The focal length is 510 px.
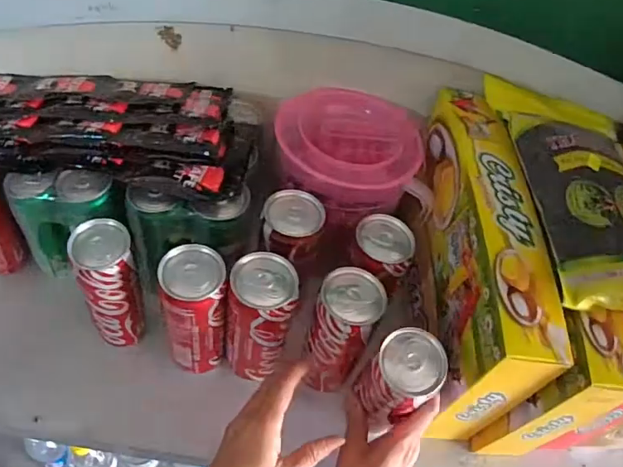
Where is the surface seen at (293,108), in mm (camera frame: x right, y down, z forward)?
(-14, -122, 487)

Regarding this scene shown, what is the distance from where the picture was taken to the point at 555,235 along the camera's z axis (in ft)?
1.262

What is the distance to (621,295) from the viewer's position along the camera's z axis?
356mm

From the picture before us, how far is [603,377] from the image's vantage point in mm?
334

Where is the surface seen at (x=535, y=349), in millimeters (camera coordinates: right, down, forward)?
(164, 74, 336)

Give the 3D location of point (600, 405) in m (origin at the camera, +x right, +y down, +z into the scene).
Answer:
(0.252, 0.127, 0.366)

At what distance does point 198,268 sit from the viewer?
1.315ft

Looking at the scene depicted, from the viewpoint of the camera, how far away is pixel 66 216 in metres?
0.444

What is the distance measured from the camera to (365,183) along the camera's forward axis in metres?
0.484

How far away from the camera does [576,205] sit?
0.401 metres

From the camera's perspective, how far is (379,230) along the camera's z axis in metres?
0.454

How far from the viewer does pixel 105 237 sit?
395 mm

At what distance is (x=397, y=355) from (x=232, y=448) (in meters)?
0.141

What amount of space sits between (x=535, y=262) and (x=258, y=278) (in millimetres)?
225
